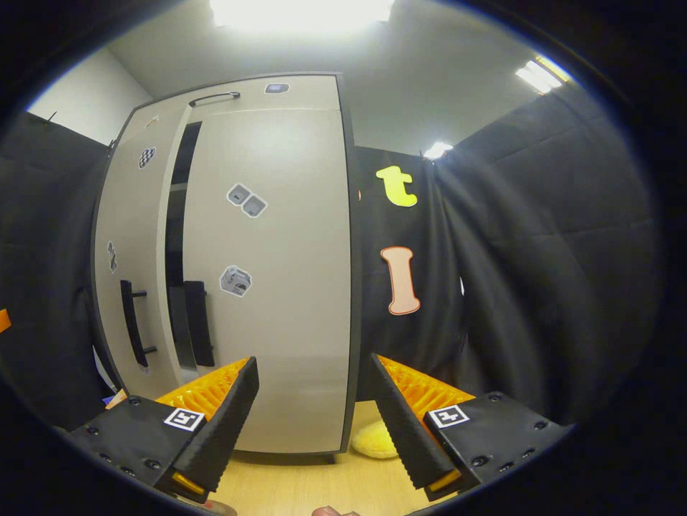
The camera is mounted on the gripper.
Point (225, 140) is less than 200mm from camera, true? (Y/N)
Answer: N
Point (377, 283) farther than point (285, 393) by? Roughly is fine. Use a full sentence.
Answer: Point (377, 283) is farther from the camera than point (285, 393) by 569mm.
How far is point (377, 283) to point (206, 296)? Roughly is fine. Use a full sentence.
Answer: As the crow flies, point (377, 283) to point (206, 296) is 677mm.
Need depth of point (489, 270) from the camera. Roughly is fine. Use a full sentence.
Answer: Point (489, 270) has a depth from the camera of 773mm.
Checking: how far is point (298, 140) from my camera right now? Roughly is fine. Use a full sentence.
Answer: From the viewpoint of this photo, point (298, 140) is 298mm away.
